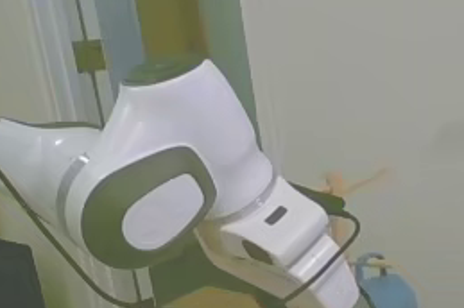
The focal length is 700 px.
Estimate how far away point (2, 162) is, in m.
0.575
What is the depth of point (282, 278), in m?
0.644
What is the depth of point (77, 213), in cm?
52.1
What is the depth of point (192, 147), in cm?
55.3
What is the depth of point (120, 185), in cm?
51.8
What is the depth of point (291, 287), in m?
0.643
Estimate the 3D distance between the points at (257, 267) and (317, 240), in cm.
9.2
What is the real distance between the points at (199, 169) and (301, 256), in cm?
11.7
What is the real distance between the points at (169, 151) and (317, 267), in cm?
15.9
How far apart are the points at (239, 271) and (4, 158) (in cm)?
24.9
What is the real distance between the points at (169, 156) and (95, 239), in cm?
8.2
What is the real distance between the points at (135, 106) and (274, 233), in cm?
15.3
